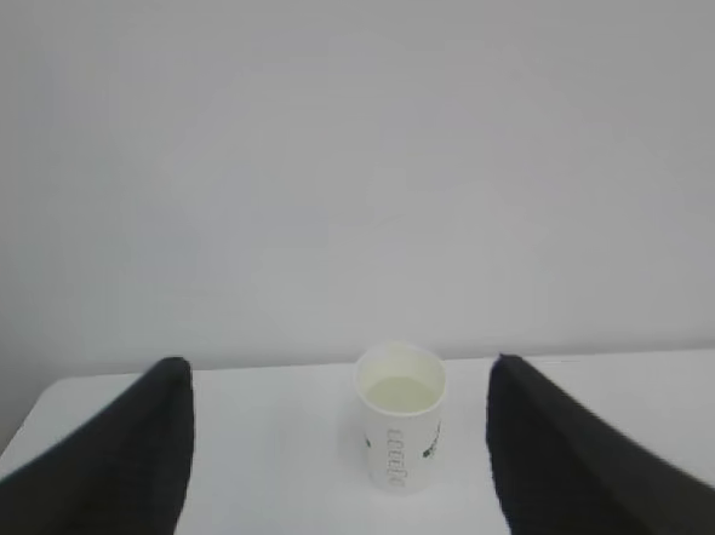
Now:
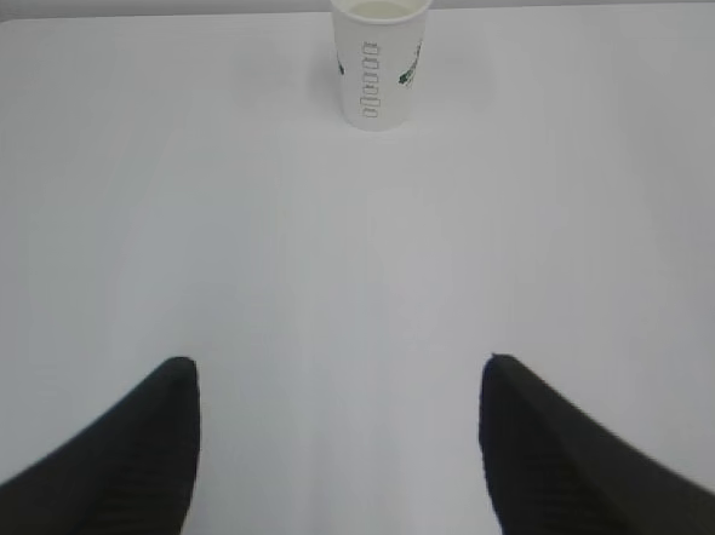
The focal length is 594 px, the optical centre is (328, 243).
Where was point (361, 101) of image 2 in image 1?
[388, 472]
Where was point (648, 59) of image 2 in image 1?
[657, 415]
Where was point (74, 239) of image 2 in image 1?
out of view
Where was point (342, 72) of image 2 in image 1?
[369, 445]
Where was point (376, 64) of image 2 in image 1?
[400, 444]
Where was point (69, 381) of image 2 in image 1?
out of view
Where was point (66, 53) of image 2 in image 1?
hidden
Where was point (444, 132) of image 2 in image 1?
[471, 500]
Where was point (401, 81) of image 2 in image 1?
[425, 455]
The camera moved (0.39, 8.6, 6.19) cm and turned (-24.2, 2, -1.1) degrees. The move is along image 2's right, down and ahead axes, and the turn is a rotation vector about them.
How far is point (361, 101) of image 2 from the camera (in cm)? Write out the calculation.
In image 1: (388, 472)
Lens distortion: small
With the camera's turn undone = (388, 472) rotated by (24.2, -2, 1.1) degrees = (362, 211)
Shift in y = 211 - 101 = 110 px
Pixels from centre = 211 - 243 = -32 px
Depth = (focal length * move down - pixels from centre * move ahead) / shift = (594 * 8.6 - (-32) * 6.19) / 110 = (5108.4 - (-198.08)) / 110 = 5306.48 / 110 = 48.2 cm
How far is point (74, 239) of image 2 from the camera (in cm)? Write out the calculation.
In image 1: out of view, so can't triangulate
Depth by eye: about 45.0 cm
